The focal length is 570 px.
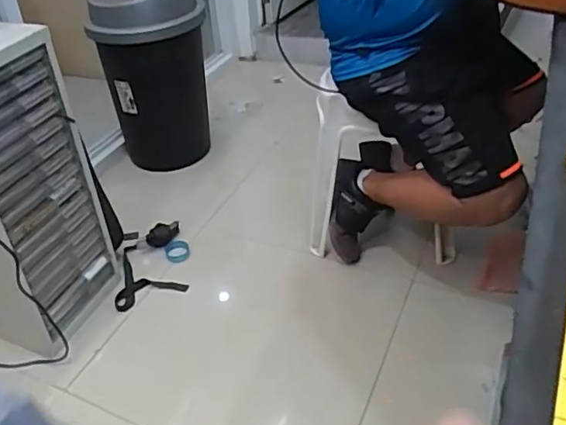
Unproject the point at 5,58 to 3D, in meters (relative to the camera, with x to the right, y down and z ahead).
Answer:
(-0.543, -0.299, 1.063)

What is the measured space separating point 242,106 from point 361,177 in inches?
37.20

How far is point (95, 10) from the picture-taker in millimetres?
1750

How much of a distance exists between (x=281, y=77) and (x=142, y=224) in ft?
3.26

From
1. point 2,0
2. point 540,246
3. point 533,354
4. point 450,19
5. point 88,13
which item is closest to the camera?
point 533,354

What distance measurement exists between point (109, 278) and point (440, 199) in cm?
83.7

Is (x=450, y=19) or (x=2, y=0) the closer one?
(x=450, y=19)

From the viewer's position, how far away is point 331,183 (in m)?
1.39

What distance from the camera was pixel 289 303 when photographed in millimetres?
1500

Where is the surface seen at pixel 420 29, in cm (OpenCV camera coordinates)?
(27.4, -36.6, 115.1)

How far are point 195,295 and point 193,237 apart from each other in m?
0.26

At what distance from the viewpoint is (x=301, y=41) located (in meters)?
2.59

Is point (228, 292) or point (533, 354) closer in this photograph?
point (533, 354)

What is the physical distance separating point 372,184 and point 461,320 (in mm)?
379

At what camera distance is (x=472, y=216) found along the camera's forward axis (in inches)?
47.68

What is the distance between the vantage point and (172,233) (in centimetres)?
162.0

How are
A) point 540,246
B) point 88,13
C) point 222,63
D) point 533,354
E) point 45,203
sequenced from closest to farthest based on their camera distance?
point 533,354
point 540,246
point 45,203
point 88,13
point 222,63

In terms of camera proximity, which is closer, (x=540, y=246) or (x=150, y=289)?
(x=540, y=246)

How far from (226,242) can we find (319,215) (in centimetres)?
30.4

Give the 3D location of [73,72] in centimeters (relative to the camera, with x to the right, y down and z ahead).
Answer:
(-76.4, -50.8, 200.7)

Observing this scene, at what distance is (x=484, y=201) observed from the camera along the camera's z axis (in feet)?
3.84

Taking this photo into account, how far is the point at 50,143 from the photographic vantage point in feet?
3.95

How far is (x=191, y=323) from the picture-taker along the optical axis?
4.874 feet
